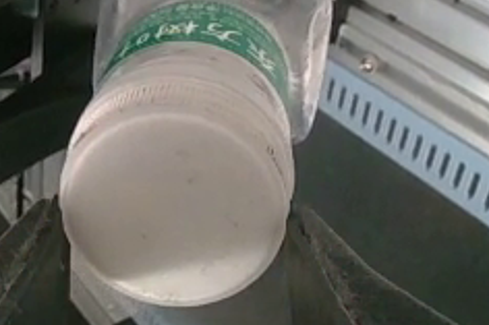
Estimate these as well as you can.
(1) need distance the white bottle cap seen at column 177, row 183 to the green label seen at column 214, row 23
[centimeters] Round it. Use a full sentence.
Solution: From the white bottle cap seen at column 177, row 183 to the green label seen at column 214, row 23 it is 5 cm.
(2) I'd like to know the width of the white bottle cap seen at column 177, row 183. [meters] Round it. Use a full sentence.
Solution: To grasp the white bottle cap seen at column 177, row 183, the gripper must open about 0.04 m.
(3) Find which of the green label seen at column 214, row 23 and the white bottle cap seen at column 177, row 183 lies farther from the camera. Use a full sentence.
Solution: Of the green label seen at column 214, row 23 and the white bottle cap seen at column 177, row 183, the one farther from the camera is the green label.
